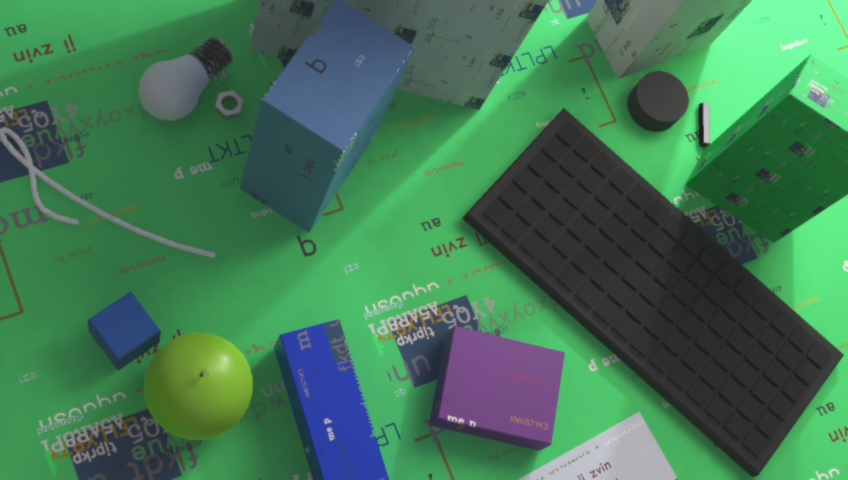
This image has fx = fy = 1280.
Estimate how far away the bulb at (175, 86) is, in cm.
100.1
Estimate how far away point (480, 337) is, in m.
0.944
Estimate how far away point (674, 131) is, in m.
1.071
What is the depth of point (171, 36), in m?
0.997
